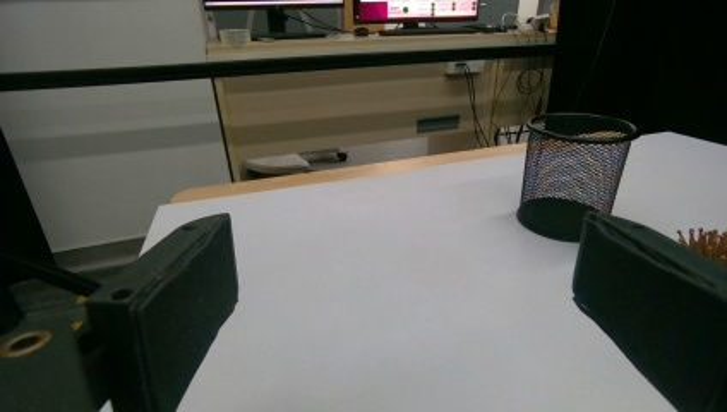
How much distance lies between the surface at (357, 385) and the surface at (343, 381), point to point?
Answer: 0.8 centimetres
Judge whether the surface at (654, 191) lies more than 30 centimetres away from the camera.
[A] Yes
[B] No
Answer: [A]
What's the camera's distance to the surface at (100, 126)?
[A] 120.8 centimetres
[B] 67.3 centimetres
[C] 216.8 centimetres
Answer: [A]
Please tell me the depth of the surface at (343, 381) as seen from the camera.
[A] 38.6 centimetres
[B] 70.8 centimetres
[C] 21.1 centimetres
Answer: [C]
Which one is farther, camera-wise: the surface at (357, 385) or the surface at (139, 182)?
[A] the surface at (139, 182)
[B] the surface at (357, 385)
Answer: [A]
Give the depth of the surface at (175, 86) relative to the camera.
[A] 61.2 centimetres
[B] 124.1 centimetres
Answer: [B]
Distance, the surface at (654, 191) to the surface at (100, 126)?
[A] 145.2 centimetres
[B] 311.0 centimetres
[C] 67.8 centimetres
Answer: [A]
